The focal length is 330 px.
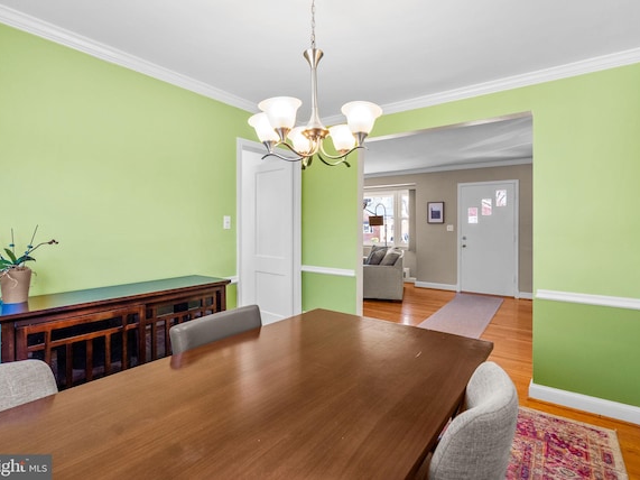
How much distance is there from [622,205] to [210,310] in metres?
2.87

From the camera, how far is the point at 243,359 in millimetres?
1270

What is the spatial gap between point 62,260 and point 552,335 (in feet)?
10.8

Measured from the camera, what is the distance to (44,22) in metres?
1.96

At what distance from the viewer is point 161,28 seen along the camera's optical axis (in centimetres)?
199

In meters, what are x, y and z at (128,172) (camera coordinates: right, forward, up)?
(-1.32, 2.37, 0.47)

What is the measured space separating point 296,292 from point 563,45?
115 inches

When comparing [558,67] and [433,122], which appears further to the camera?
[433,122]

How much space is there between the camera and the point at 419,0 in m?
1.67

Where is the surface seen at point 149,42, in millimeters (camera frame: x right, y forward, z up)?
(-1066, 2144, 1242)

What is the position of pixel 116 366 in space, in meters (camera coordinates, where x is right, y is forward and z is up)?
(-1.16, 1.96, -0.72)

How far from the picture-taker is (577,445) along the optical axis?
73.3 inches

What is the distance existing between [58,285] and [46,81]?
1203 millimetres

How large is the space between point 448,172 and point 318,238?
3.85 metres

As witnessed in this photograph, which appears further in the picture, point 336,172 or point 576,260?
point 336,172

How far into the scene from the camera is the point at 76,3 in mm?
1793

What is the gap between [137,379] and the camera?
1107 mm

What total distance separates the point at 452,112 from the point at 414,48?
0.87 metres

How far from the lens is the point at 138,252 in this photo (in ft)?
7.95

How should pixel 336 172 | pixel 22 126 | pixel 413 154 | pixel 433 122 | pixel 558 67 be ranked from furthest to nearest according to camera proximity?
pixel 413 154 > pixel 336 172 > pixel 433 122 > pixel 558 67 > pixel 22 126

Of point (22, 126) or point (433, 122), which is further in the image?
point (433, 122)

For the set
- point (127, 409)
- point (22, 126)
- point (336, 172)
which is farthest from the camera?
point (336, 172)

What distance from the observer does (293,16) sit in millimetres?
1817
